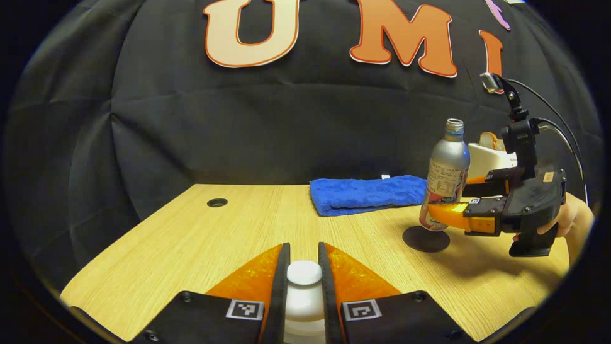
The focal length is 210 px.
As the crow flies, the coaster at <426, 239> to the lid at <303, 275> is 12 in.
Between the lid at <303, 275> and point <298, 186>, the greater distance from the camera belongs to point <298, 186>.
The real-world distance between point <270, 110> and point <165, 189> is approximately 19 in.
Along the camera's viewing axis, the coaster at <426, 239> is 12 in out.
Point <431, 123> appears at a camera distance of 20 in.
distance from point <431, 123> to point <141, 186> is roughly 39 in
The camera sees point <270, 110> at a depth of 21 in.
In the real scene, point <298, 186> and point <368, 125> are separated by 12 in, point to point.
